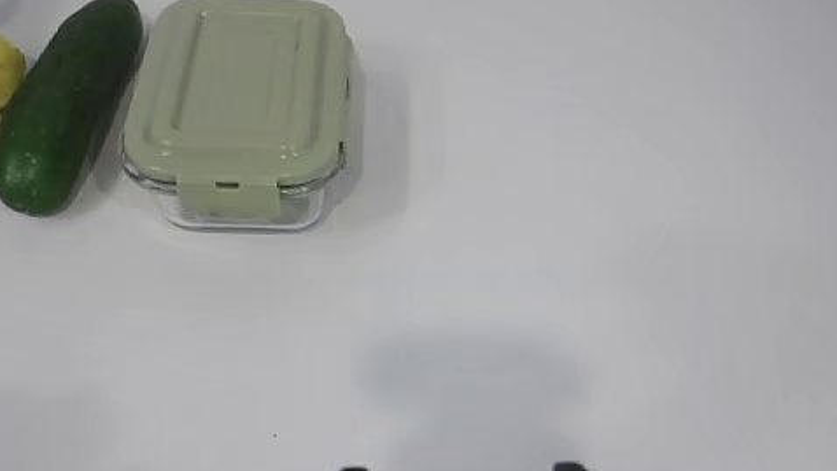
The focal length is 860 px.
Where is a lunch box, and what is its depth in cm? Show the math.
Location: (239, 112)
Edges: (128, 106), (353, 118)
Size in pixels = √((353 − 128)² + (118 − 106)²) = 225 px
True size ≈ 10.7 cm
Depth = focal length × true size / size in pixels = 860 × 10.7 / 225 = 40.9 cm
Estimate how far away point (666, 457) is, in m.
0.387
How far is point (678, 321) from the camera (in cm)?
43.1
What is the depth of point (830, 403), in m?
0.409
